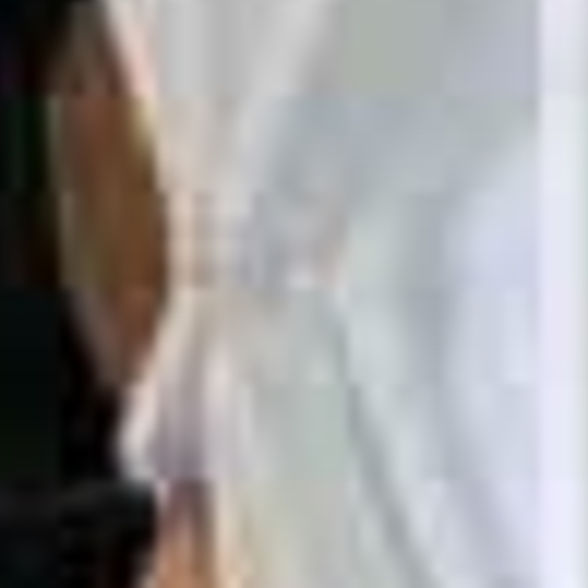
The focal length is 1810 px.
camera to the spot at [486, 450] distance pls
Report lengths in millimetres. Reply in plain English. Seen from the camera, the spot at [486, 450] lies at a depth of 167 mm.
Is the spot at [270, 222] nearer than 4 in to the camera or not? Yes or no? no
